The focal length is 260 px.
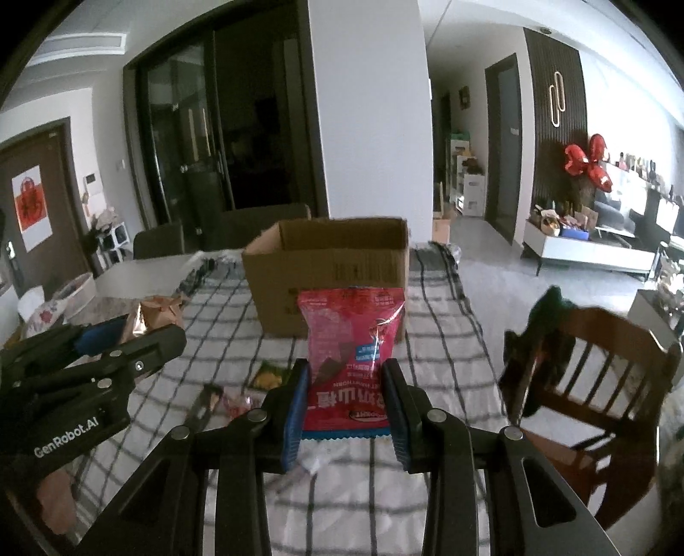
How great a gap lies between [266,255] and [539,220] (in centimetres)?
227.3

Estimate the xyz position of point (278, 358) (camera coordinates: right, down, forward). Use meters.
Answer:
(-0.103, 0.097, 0.382)

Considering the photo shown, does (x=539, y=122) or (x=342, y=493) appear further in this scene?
(x=539, y=122)

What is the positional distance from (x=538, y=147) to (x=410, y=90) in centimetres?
145.3

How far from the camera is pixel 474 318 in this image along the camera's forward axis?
40.9 centimetres

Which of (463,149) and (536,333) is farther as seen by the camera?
(463,149)

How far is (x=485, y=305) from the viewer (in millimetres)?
1593

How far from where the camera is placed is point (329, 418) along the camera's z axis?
4.01 inches

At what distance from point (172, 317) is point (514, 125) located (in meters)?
3.243

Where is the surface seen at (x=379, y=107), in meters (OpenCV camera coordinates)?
(0.171, -0.962, 1.099)

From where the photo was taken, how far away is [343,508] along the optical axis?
0.195 metres

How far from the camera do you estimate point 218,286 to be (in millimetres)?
593

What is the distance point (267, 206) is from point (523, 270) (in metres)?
2.121

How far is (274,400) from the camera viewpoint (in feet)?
0.268

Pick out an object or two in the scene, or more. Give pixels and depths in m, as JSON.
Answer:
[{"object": "checked cloth", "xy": [435, 337], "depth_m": 0.389}, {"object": "glossy red snack pouch", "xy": [351, 364], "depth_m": 0.111}, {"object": "open cardboard box", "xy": [326, 273], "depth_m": 0.335}]

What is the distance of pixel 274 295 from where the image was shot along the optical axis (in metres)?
0.376

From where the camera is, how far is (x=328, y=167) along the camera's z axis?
1310 millimetres

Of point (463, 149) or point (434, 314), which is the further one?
point (463, 149)
